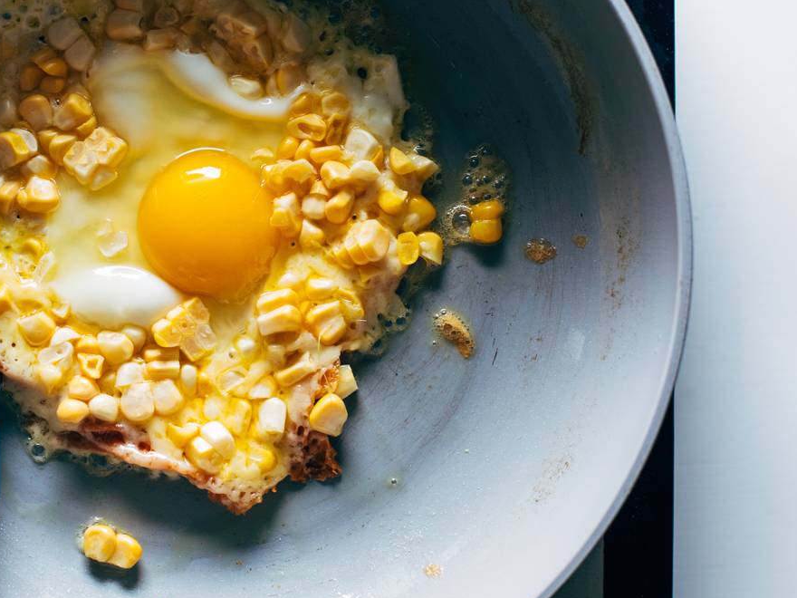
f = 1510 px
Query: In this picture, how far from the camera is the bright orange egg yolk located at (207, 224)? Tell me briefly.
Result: Maybe 0.418 meters.
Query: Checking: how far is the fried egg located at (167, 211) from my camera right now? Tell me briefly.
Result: Close to 0.421 meters.
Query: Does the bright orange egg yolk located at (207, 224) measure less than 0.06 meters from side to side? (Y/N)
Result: Y.
